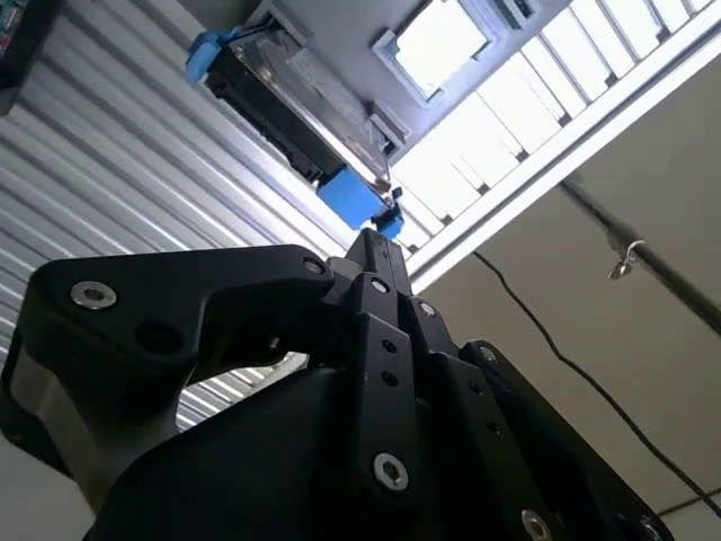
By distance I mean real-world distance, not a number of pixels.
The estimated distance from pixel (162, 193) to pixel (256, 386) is 23.4 centimetres.
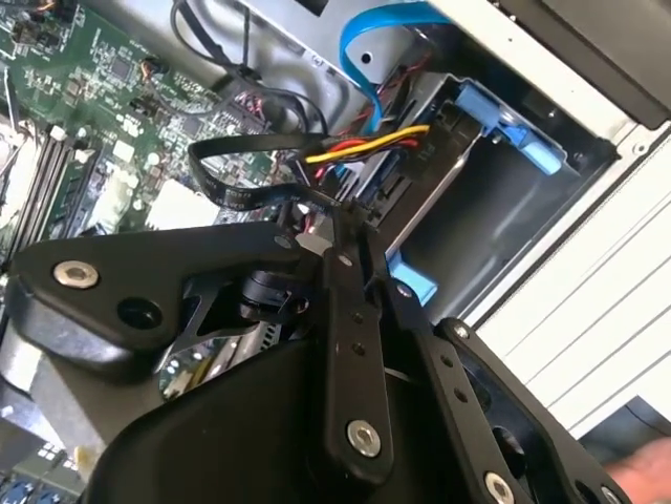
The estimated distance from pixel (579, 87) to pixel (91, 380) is 16.0 centimetres.
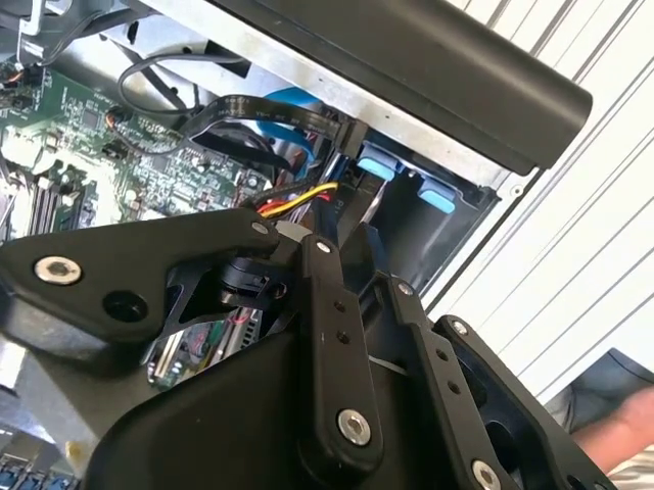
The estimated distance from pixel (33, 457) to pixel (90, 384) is 39.2 centimetres.
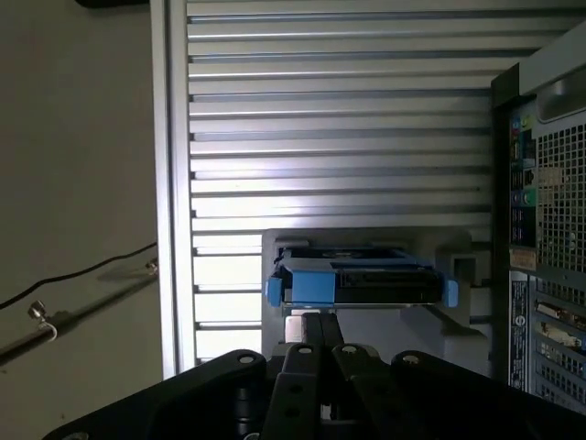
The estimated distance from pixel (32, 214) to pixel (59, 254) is 15.5 centimetres.
